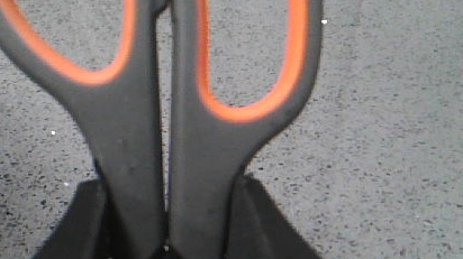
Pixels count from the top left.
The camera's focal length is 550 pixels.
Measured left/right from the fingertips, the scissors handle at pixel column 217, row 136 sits 8 mm right.
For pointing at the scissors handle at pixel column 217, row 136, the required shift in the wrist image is up.
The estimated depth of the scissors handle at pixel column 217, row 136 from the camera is 102 mm.
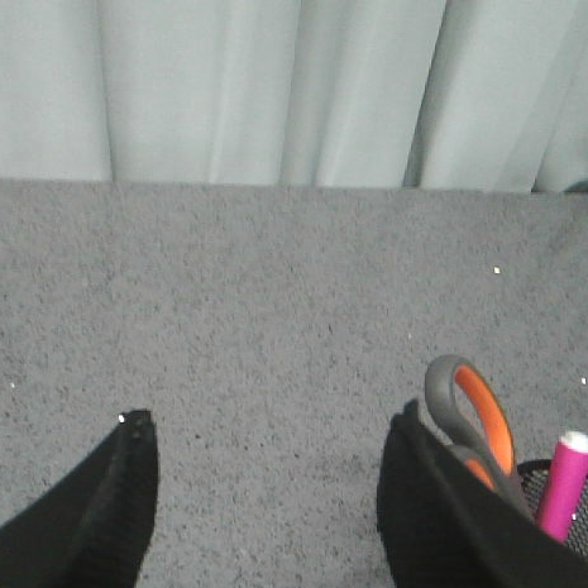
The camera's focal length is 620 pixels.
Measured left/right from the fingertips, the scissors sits 88 mm right.
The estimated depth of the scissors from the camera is 252 mm.
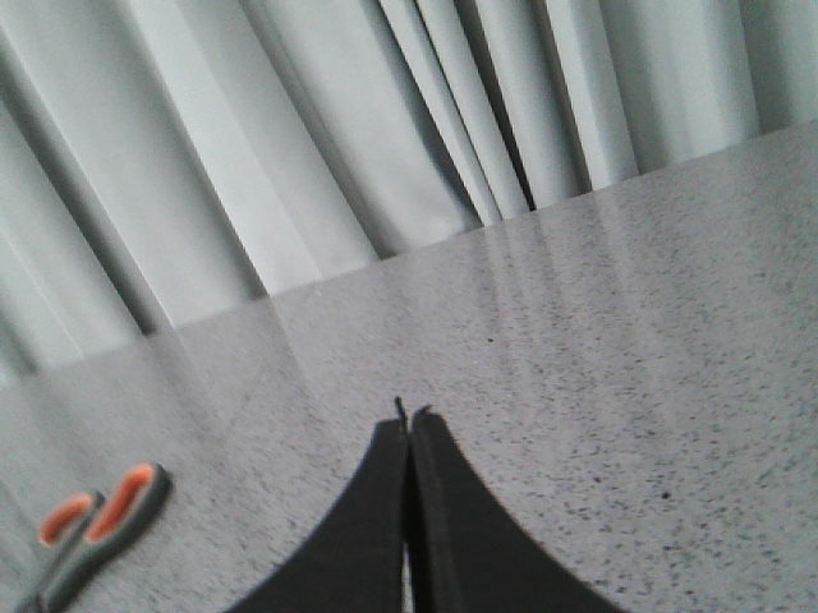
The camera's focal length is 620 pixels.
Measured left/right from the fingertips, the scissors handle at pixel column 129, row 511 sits 158 mm left.
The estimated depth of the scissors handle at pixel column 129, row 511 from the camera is 357 mm.
